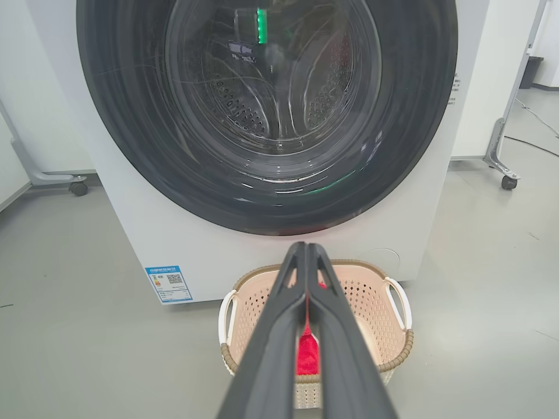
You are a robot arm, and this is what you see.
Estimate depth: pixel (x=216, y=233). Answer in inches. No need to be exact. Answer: 20
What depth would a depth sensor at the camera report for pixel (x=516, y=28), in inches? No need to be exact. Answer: 32
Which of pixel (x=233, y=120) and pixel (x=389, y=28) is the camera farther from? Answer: pixel (x=233, y=120)
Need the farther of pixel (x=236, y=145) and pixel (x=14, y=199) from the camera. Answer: pixel (x=14, y=199)
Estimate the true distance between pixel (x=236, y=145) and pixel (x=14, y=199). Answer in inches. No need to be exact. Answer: 42
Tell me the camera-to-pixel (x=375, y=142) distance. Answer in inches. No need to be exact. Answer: 16
